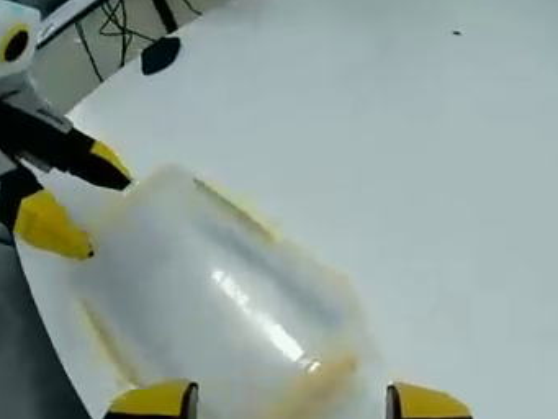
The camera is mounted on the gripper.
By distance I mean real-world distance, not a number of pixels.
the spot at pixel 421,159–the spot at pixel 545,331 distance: 16.9 centimetres
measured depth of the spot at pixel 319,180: 28.2 centimetres
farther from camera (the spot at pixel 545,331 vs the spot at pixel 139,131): The spot at pixel 139,131
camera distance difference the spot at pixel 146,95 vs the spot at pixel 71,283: 17.5 centimetres
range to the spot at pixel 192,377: 20.8 centimetres
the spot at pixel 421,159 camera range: 27.0 centimetres
